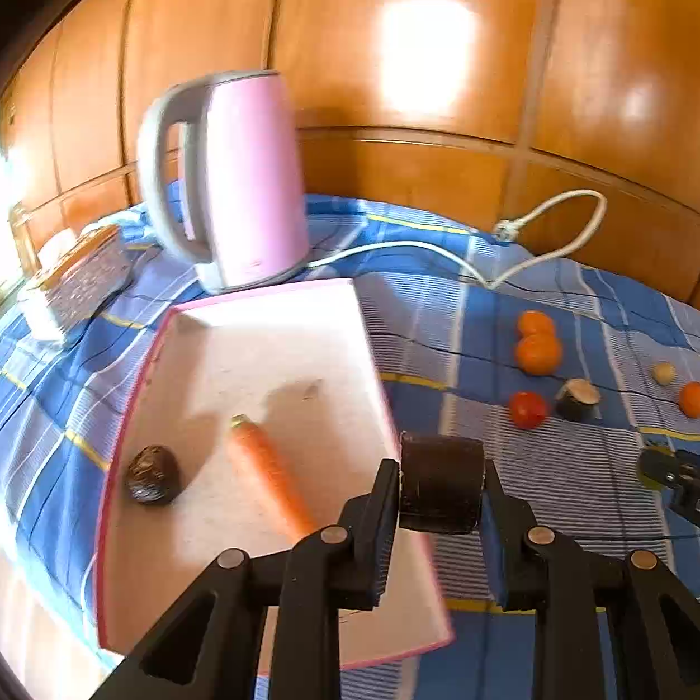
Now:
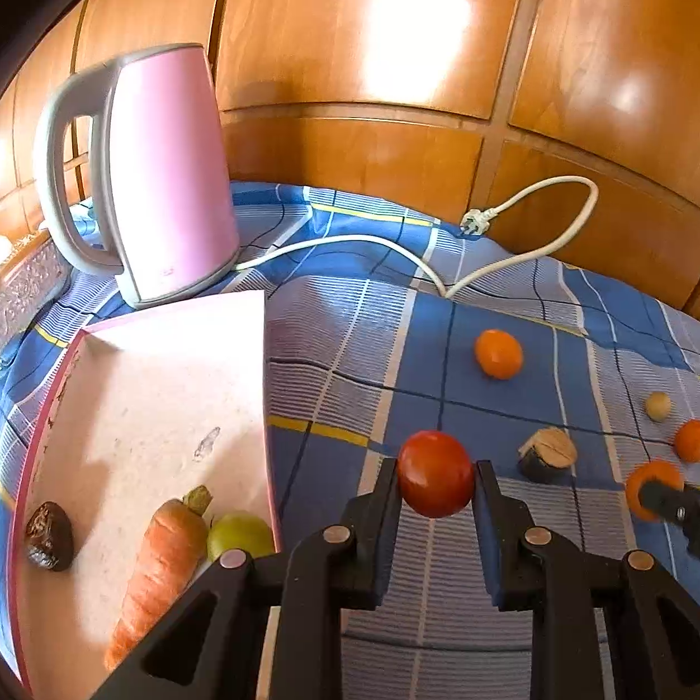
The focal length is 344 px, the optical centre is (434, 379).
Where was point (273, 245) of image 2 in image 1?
[338, 248]
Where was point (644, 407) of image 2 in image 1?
[652, 374]
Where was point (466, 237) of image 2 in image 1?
[498, 244]
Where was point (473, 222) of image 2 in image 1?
[504, 230]
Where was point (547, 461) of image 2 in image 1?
[578, 399]
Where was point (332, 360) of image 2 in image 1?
[408, 332]
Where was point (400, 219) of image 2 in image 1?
[443, 228]
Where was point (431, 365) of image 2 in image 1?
[484, 338]
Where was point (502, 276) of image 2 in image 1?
[531, 273]
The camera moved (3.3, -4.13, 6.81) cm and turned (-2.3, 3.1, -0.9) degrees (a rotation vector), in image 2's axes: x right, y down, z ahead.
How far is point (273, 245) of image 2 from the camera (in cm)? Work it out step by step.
Same point in image 1: (338, 248)
Lens distortion: too large to triangulate
Depth ~ 32.6 cm
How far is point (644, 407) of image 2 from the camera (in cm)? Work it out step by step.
Same point in image 1: (652, 374)
Lens distortion: too large to triangulate
Depth ~ 27.5 cm
